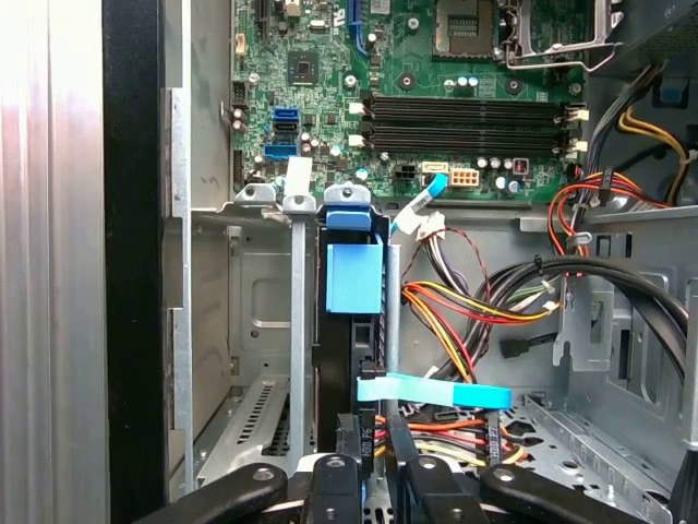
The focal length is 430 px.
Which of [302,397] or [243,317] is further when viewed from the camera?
[243,317]

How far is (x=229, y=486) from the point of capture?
9.9 cm

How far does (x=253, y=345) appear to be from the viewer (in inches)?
12.50

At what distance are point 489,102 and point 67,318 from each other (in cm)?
34.4

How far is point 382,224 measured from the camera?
16.8 cm

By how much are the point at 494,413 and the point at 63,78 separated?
357 millimetres

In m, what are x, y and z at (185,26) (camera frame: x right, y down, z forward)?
(-0.056, -0.083, 0.146)

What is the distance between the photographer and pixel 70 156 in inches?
12.33

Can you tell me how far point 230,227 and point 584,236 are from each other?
240 millimetres

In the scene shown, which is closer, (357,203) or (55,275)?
(357,203)

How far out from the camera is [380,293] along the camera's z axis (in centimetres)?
16.4

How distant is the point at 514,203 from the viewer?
308 mm

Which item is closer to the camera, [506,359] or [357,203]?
[357,203]

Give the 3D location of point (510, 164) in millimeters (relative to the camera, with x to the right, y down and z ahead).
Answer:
(110, -70, 292)

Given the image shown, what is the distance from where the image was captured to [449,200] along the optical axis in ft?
1.01

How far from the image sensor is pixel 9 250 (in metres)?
0.32

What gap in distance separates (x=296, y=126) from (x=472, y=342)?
18.1 cm

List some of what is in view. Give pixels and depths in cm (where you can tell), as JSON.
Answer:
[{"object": "flat blue cable", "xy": [436, 390]}, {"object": "disk", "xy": [354, 328], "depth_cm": 16.8}, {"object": "motherboard", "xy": [436, 98], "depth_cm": 29.4}]
